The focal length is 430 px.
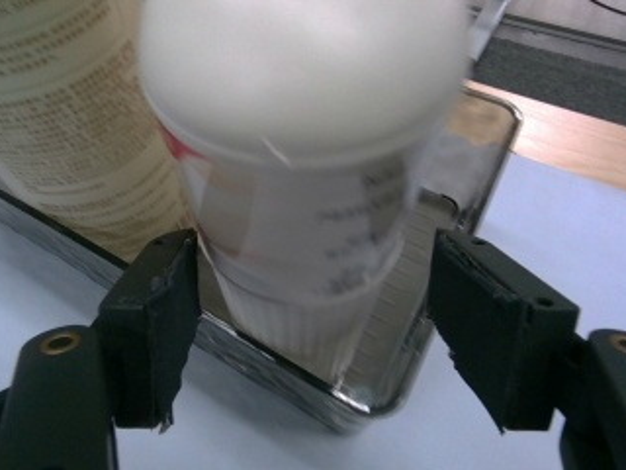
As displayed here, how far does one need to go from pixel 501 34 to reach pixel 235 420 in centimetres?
150.5

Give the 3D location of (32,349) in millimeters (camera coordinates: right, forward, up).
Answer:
(-44, 62, -18)

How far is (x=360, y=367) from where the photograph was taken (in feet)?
0.693

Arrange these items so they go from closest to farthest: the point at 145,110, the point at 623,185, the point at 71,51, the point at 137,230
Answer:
the point at 71,51
the point at 145,110
the point at 137,230
the point at 623,185

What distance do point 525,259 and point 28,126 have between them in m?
0.244

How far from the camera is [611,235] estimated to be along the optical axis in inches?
10.06

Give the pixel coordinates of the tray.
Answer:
(372, 390)

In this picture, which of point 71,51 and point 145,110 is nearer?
point 71,51

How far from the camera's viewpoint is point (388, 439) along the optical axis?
196mm

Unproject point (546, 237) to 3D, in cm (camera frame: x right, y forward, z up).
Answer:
(13.3, 25.4, -0.2)

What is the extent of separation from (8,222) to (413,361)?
22.7cm

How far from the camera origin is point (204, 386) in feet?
0.665

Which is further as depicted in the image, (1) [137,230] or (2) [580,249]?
(2) [580,249]

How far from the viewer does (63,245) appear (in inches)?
7.16

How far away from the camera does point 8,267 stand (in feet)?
0.758

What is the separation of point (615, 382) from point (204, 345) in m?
0.169

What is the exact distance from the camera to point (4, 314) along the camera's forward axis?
0.217 metres

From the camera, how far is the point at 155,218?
0.603ft
